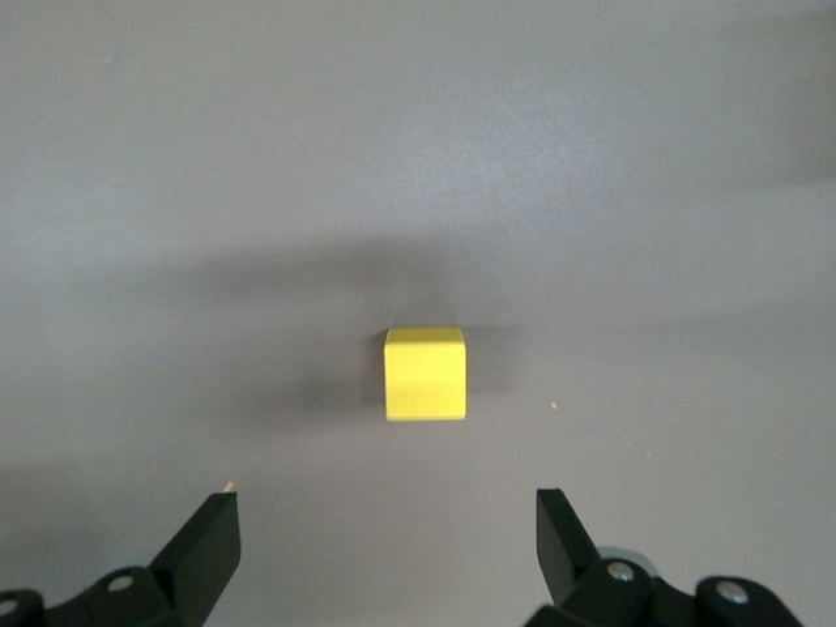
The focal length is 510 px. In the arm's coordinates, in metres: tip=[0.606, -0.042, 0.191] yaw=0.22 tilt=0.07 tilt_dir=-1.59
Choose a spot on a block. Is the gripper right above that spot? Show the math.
Block: at (423, 374)
Going straight down, the gripper lands at: (404, 369)
Error right in the image ≈ 0.011 m
Error up in the image ≈ -0.004 m
Image right, in the arm's axes = (cos(yaw), sin(yaw)) = (cos(0.22), sin(0.22)) = (0.976, 0.218)
Image up, in the arm's axes = (-sin(yaw), cos(yaw)) = (-0.218, 0.976)
Move = error right · image right + error up · image up = 0.011 · (0.976, 0.218) + (-0.004) · (-0.218, 0.976) = (0.012, -0.002) m
Goal = tip + move = (0.606, -0.042) + (0.012, -0.002) = (0.618, -0.044) m
Distance to move = √(0.012² + (-0.002)²) = 0.012 m
Lined up (within 0.02 m)? 0.012 < 0.02, so yes
